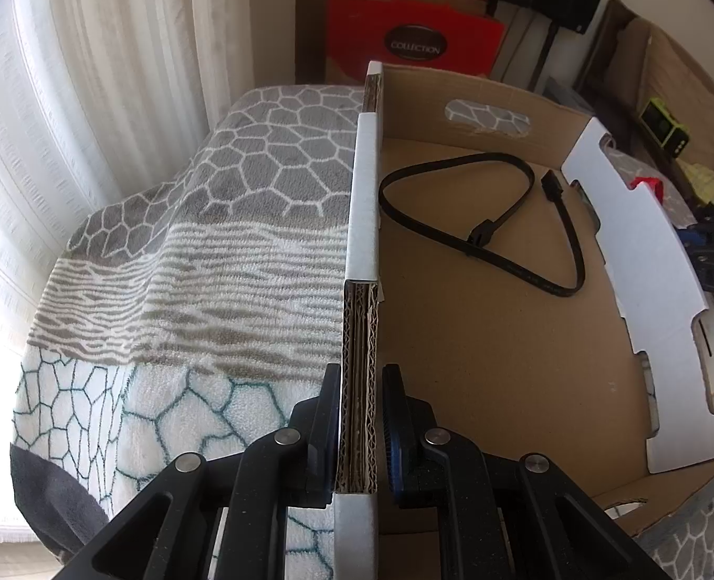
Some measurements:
What's the depth to the point at (90, 216)?
a: 23.4 centimeters b: 112.7 centimeters c: 51.3 centimeters d: 247.3 centimeters
a
How far from the camera would you say the point at (564, 494) is?
a: 3.5 centimeters b: 7.5 centimeters c: 5.1 centimeters
c
Depth-wise, the point at (198, 398) or the point at (460, 530): which comes first?
a: the point at (198, 398) b: the point at (460, 530)
b
How far is the point at (215, 242) from me, looking through this camera?
a: 33.8 centimeters b: 16.9 centimeters
b
How far apart, point to point, are the point at (613, 342) and the point at (460, 530)?
a: 24.5 centimeters b: 16.5 centimeters
b
How much distance lies between the point at (564, 494) and the point at (433, 404), point to point?
a: 3.0 centimeters b: 4.8 centimeters c: 1.8 centimeters d: 7.7 centimeters
d
Checking: how far is the point at (433, 404) from my camera right now?
a: 20.3 centimeters b: 12.7 centimeters
b
In this image, is the point at (613, 342) over 30 centimeters away from the camera?
a: No b: Yes
a
